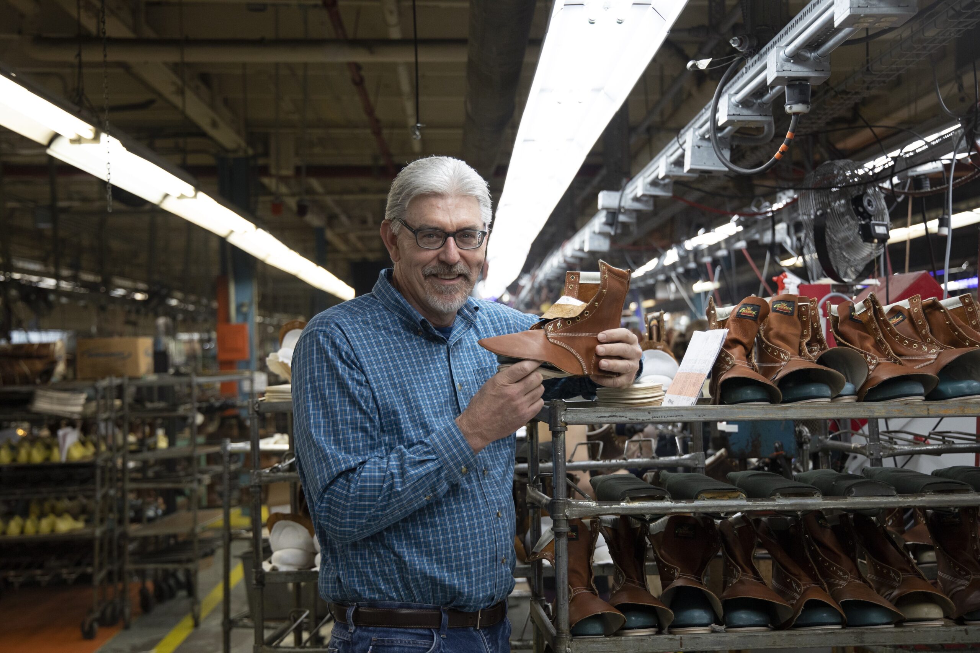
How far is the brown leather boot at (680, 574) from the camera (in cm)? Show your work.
Opposite edges: (680, 514), (697, 632)
Physical size: about 33.7 cm
Size in pixels = sqrt((697 - 680)^2 + (632 - 514)^2) = 119 px
Focal length: about 750 px
Distance from the camera = focal length * physical size / size in pixels = 750 * 33.7 / 119 = 212.4 cm
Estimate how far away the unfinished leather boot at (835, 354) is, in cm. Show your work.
Opposite edges: (798, 302), (856, 392)
Physical size: about 28.8 cm
Size in pixels = sqrt((856 - 798)^2 + (392 - 302)^2) = 107 px
Distance from the camera = focal length * physical size / size in pixels = 750 * 28.8 / 107 = 201.9 cm
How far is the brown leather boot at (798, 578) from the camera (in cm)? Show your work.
Opposite edges: (782, 515), (814, 626)
Physical size: about 32.2 cm
Size in pixels = sqrt((814 - 782)^2 + (626 - 515)^2) = 116 px
Distance from the camera = focal length * physical size / size in pixels = 750 * 32.2 / 116 = 208.2 cm
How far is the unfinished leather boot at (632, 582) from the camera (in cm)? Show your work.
Opposite edges: (619, 516), (647, 634)
Physical size: about 34.4 cm
Size in pixels = sqrt((647 - 619)^2 + (634 - 516)^2) = 121 px
Distance from the camera = focal length * physical size / size in pixels = 750 * 34.4 / 121 = 213.2 cm
